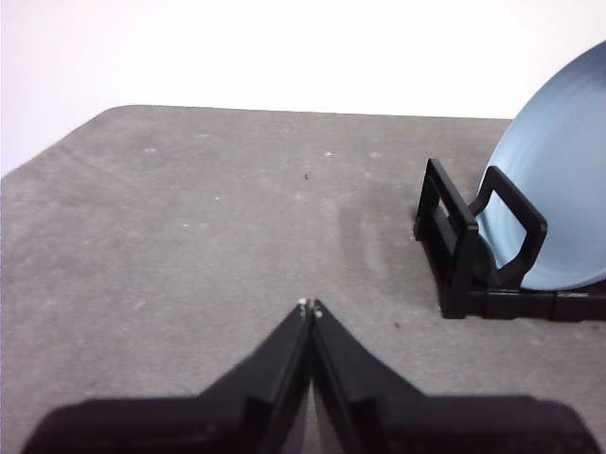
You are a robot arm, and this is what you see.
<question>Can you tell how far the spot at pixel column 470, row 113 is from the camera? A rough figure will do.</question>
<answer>76 cm</answer>
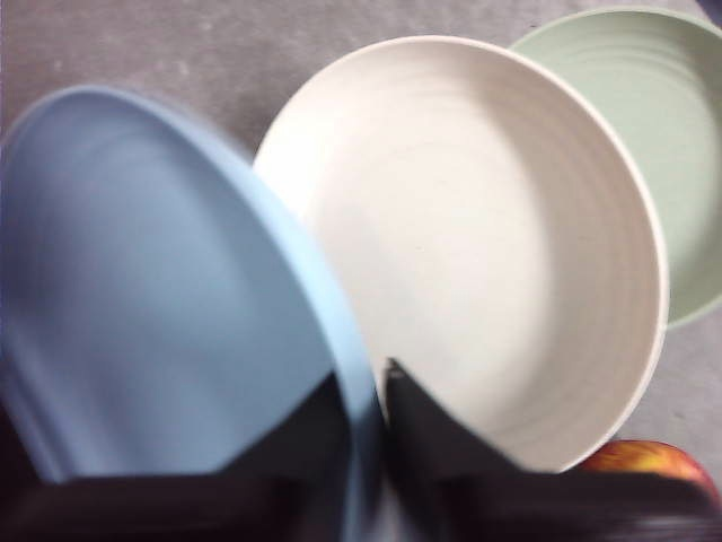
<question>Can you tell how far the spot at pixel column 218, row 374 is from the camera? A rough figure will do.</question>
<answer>18 cm</answer>
